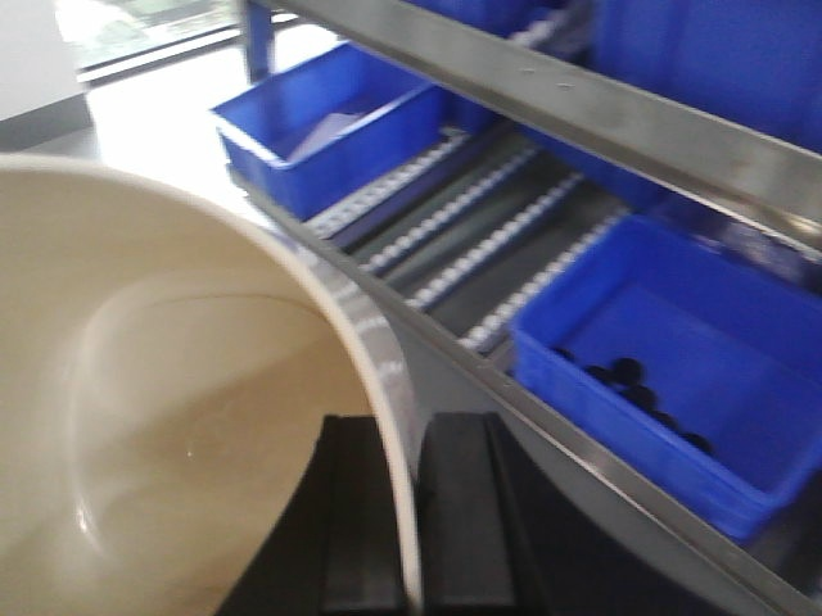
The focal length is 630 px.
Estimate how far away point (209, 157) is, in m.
1.798
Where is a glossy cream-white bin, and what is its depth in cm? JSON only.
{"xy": [181, 345], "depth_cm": 17.2}
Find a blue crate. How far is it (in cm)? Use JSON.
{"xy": [726, 339], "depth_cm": 126.4}
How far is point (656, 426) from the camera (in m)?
0.937
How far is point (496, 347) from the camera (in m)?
1.257
